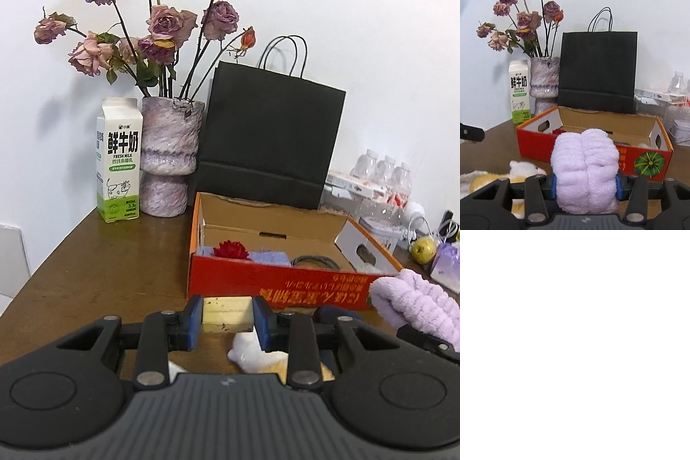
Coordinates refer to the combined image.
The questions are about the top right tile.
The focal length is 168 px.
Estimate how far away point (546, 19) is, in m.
0.423
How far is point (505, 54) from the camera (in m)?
0.698
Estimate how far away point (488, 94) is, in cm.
80.9
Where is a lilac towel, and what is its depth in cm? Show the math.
Position in the image: (585, 169)
Endpoints: (552, 171), (618, 171)
Span in pixels = 618 - 552 = 66 px
True span ≈ 4.5 cm
Depth = focal length · true span / span in pixels = 168 · 4.5 / 66 = 11.5 cm
